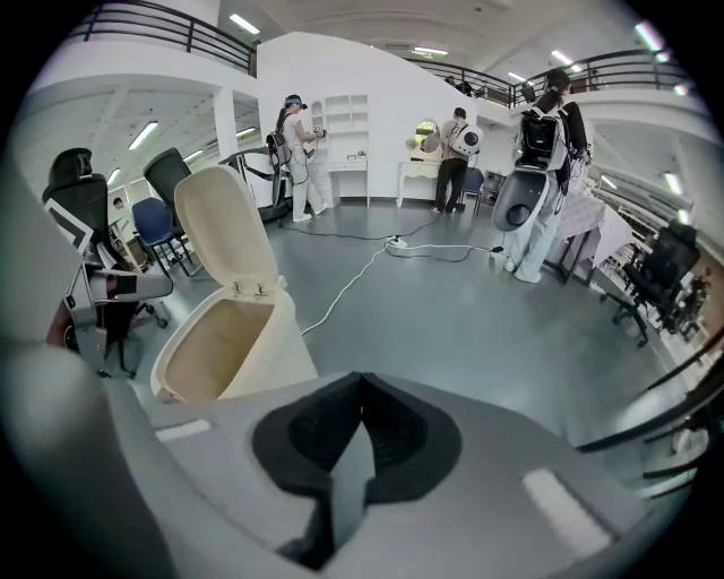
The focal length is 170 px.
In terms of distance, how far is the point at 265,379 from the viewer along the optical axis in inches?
8.29

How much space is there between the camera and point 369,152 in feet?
8.324

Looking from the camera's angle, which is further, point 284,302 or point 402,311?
point 402,311

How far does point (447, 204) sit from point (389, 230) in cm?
156.5

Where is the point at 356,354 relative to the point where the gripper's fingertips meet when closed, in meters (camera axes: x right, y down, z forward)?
(-0.018, 0.206, 0.532)

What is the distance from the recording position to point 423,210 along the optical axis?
2597 millimetres

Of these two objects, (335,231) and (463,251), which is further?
(335,231)

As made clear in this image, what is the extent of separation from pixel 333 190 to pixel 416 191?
5.237 ft

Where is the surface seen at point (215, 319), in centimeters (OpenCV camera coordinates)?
(-33.1, 7.1, 31.0)

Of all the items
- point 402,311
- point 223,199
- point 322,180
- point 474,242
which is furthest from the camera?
point 322,180

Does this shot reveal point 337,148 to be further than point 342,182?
No

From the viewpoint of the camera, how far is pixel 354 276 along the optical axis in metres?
1.076

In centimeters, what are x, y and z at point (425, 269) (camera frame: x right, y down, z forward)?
(43.1, -12.6, 113.5)

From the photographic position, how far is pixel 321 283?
103.1cm

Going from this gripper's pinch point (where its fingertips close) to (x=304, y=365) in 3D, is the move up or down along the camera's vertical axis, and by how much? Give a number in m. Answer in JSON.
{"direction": "down", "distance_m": 0.135}

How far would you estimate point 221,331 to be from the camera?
327 millimetres

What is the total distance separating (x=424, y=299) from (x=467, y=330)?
27.6cm

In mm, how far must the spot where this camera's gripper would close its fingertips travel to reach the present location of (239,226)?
268

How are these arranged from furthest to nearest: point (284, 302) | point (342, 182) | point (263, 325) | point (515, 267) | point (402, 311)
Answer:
point (342, 182) → point (515, 267) → point (402, 311) → point (263, 325) → point (284, 302)

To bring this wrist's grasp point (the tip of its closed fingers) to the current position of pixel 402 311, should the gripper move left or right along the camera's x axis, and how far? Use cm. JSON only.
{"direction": "right", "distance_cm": 19.8}

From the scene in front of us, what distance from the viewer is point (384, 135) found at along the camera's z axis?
2368 millimetres

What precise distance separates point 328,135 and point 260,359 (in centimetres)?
360.8

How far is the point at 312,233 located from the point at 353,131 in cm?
223.0

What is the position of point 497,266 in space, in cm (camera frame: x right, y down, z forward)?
(109.8, -17.8, 118.8)

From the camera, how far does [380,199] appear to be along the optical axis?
313.3 centimetres

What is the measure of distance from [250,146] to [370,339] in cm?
682.4

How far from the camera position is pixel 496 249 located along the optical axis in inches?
53.87
